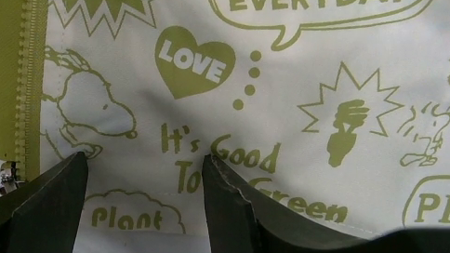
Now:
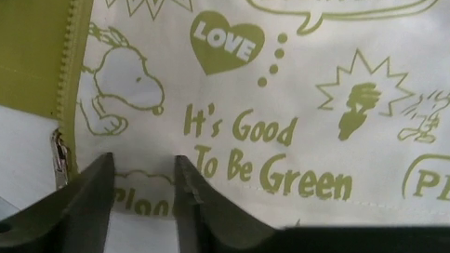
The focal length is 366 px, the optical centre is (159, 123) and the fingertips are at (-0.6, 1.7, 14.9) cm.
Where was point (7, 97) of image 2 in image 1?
out of view
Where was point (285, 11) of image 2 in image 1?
[257, 25]
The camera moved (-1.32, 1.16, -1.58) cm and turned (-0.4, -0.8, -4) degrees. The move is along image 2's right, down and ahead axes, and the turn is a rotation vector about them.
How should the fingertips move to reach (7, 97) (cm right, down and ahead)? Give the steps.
In image 1: out of view, so can't triangulate
Estimated depth ≈ 16.9 cm
Right of the camera = (x - centre x) · depth / focal length = (7 - 159) · 16.9 / 366 = -7.0 cm
Down from the camera = (y - centre y) · depth / focal length = (97 - 123) · 16.9 / 366 = -1.2 cm
From the fingertips = (right, down, depth) - fingertips = (-7.0, -1.2, 16.9) - (-0.6, 1.7, 14.9) = (-6.4, -2.9, 2.0) cm
Is that point where the fingertips would close? no
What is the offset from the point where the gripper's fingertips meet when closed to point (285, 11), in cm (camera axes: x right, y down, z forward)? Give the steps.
In image 1: (257, 25)
Lens distortion: small
With the camera's turn undone = (257, 25) rotated by (0.4, 0.8, 4) degrees = (269, 29)
Parallax in y = 29 - 11 = 18 px
Pixels from centre = 29 - 123 = -94 px
Depth = (focal length · move down - pixels from centre · move ahead) / parallax = (366 · 1.16 - (-94) · (-1.58)) / 18 = (424.56 - 148.52) / 18 = 276.04 / 18 = 15.3 cm
Right of the camera = (x - centre x) · depth / focal length = (285 - 159) · 15.3 / 366 = 5.3 cm
Down from the camera = (y - centre y) · depth / focal length = (11 - 123) · 15.3 / 366 = -4.7 cm
From the fingertips = (right, down, depth) - fingertips = (5.3, -4.7, 15.3) - (-0.6, 1.7, 14.9) = (5.9, -6.4, 0.4) cm
Is that point where the fingertips would close? no
